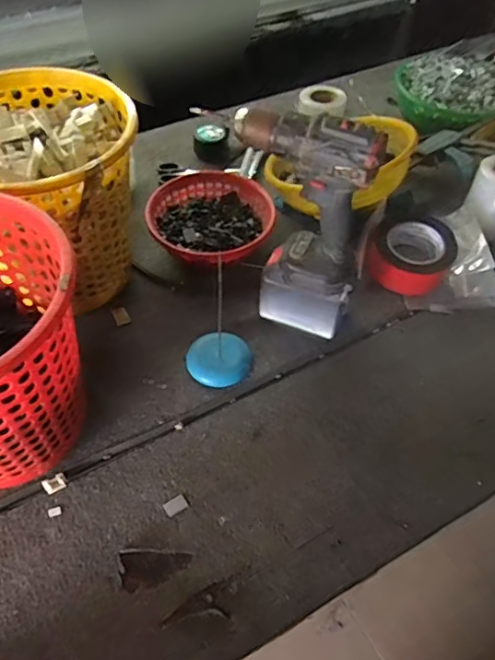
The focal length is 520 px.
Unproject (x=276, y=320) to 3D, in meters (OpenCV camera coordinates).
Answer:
(0.040, -0.012, 0.734)

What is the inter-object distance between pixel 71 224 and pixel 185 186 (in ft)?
0.993

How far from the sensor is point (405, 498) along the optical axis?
0.605m

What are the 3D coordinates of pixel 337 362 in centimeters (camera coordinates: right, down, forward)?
(12.4, 4.6, 71.8)

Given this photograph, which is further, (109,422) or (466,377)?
(466,377)

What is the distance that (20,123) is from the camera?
2.075ft

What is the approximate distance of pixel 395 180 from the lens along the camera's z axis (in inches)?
32.84

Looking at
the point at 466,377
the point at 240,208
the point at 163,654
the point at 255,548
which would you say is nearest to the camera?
the point at 163,654

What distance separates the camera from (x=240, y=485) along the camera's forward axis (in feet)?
1.981

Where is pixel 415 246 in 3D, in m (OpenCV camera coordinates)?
(0.261, -0.129, 0.831)

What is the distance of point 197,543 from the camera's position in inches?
21.99

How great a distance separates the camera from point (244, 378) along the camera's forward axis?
2.271ft

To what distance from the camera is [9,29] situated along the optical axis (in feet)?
4.997

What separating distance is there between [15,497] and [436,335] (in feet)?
1.959

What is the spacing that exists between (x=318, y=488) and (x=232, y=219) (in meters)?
0.436

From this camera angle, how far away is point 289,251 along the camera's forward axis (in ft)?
2.181

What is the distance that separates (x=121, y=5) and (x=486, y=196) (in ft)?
4.084

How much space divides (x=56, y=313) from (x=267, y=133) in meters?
0.284

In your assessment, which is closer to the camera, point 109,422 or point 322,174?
point 322,174

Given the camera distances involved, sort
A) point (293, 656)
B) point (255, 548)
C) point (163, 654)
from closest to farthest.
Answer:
1. point (163, 654)
2. point (255, 548)
3. point (293, 656)

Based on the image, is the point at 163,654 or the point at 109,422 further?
the point at 109,422

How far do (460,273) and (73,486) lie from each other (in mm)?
634

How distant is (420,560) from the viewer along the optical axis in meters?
1.652
